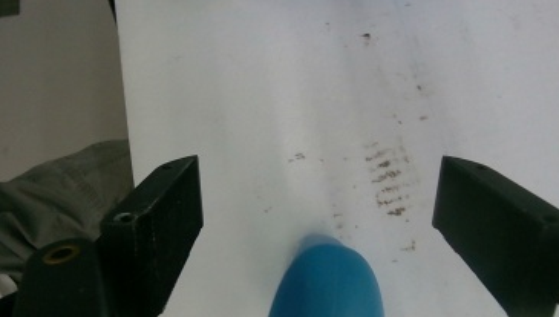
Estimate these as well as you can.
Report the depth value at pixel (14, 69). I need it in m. I'd estimate 1.096 metres.
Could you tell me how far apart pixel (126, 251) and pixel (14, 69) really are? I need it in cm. About 136.0 centimetres.
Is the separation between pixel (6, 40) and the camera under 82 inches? Yes
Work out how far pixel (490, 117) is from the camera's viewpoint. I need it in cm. Roughly 31.5 centimetres.
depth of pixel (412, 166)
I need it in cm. It's 31.0 centimetres away.
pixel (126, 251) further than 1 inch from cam Yes
